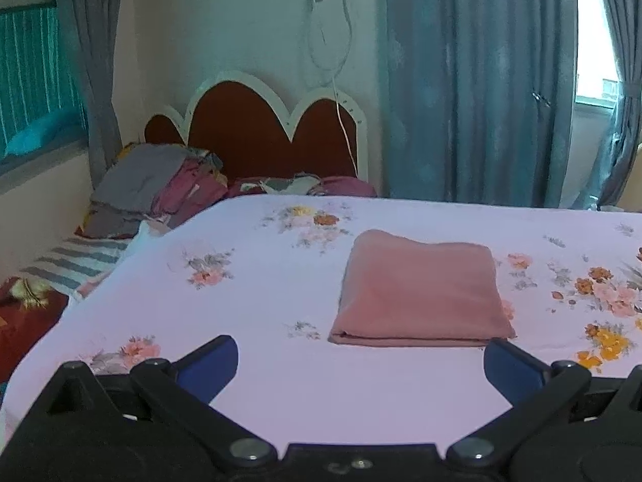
Which edge of the photo, left or right, is the pink garment near (x=420, y=294) farther from?
Answer:
Left
Does hugging the left side of the frame give more or less clearance from the pink garment near (x=420, y=294) than hugging the right side?
Answer:
More
